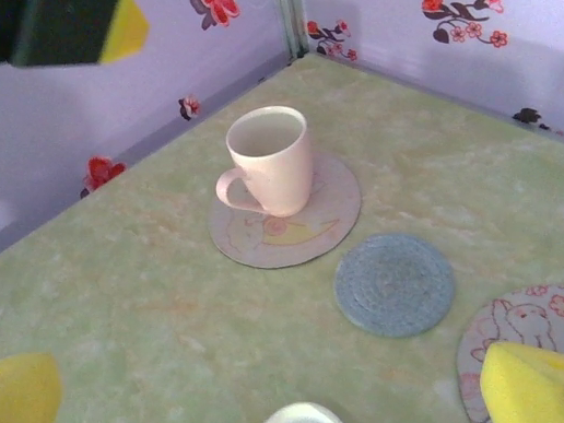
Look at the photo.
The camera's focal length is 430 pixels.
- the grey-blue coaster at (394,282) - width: 104mm.
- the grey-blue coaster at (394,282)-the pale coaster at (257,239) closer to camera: The grey-blue coaster.
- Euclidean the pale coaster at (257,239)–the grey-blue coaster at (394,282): 150mm.
